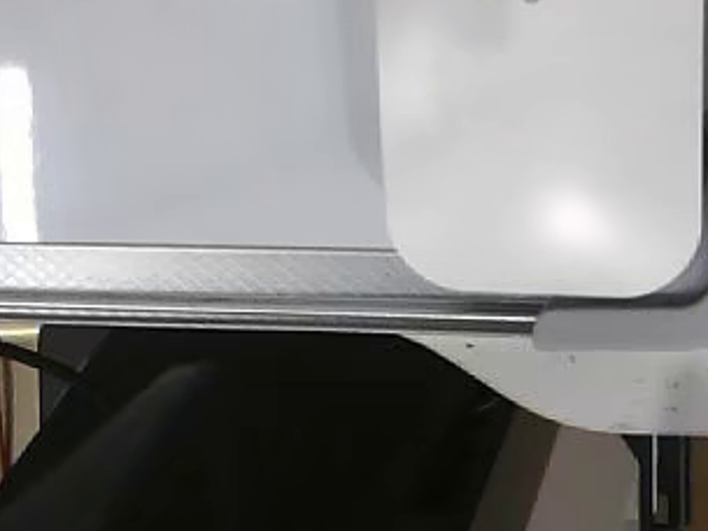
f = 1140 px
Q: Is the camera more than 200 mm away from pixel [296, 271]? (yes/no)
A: yes
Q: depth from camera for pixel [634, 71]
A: 202 mm
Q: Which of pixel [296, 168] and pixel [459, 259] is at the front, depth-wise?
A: pixel [459, 259]
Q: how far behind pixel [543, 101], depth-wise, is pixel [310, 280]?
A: 53 mm
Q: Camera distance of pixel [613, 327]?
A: 239 mm
